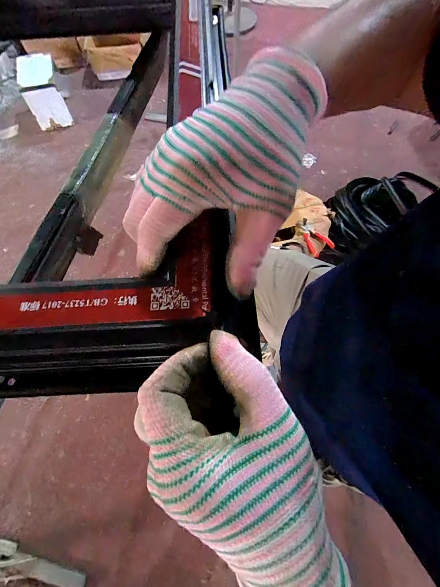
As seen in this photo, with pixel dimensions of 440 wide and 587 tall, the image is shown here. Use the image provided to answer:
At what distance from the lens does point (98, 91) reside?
2.08 metres

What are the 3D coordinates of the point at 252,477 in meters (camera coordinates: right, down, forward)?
(0.015, 0.085, 0.121)

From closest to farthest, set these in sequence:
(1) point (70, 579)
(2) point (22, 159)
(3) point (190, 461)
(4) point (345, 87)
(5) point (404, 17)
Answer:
1. (3) point (190, 461)
2. (5) point (404, 17)
3. (4) point (345, 87)
4. (1) point (70, 579)
5. (2) point (22, 159)

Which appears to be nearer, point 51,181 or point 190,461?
point 190,461

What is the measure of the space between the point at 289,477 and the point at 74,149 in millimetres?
2356

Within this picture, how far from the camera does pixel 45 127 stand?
1725 millimetres

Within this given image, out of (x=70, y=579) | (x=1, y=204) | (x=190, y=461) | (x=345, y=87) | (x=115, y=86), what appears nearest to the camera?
(x=190, y=461)

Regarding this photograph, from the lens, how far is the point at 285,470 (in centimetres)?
12.3

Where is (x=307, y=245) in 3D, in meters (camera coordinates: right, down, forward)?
(0.363, -0.200, 1.074)

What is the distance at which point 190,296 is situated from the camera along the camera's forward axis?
0.17 m

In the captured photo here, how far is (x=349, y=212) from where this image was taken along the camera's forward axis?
1.22 m

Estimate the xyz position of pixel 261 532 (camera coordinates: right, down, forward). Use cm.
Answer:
(1.8, 10.7, 11.8)

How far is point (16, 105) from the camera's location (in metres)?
1.97

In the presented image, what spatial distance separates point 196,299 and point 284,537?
0.12 metres

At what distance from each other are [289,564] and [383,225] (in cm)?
135.4

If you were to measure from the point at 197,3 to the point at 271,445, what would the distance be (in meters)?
0.47

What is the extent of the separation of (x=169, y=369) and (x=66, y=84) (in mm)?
2561

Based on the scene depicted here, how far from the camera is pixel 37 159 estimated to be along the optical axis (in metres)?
1.77

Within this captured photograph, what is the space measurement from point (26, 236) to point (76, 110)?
1238 millimetres

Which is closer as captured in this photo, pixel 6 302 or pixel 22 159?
pixel 6 302

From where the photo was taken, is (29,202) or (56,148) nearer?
(29,202)

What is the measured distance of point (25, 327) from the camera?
6.40 inches

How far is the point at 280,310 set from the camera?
0.63 metres
